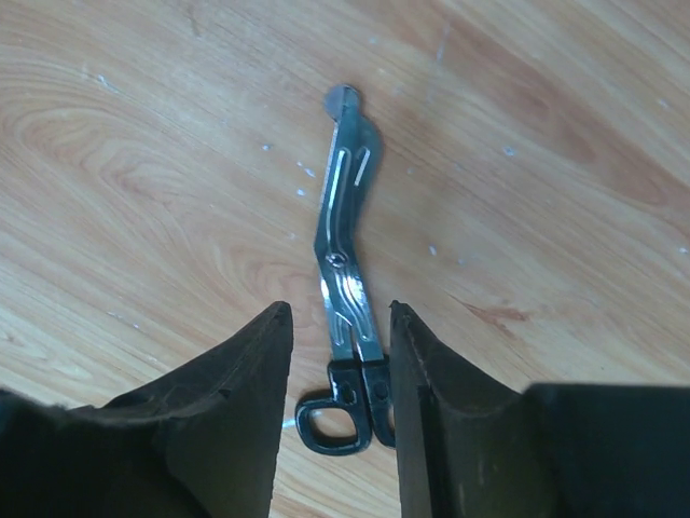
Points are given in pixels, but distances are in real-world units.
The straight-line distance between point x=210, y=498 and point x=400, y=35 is 12.3 cm.
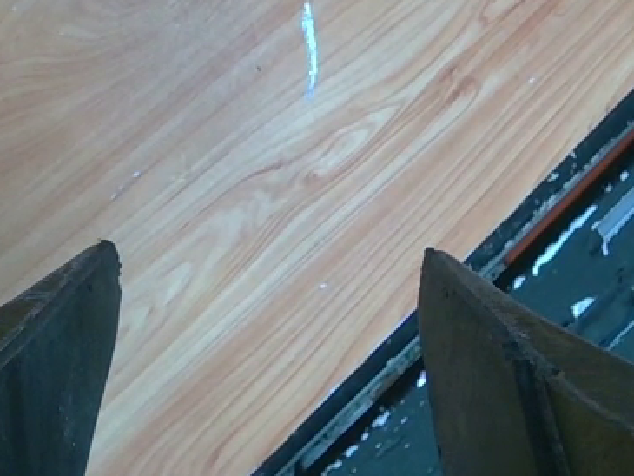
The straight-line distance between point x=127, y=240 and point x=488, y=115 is 15.0 cm.
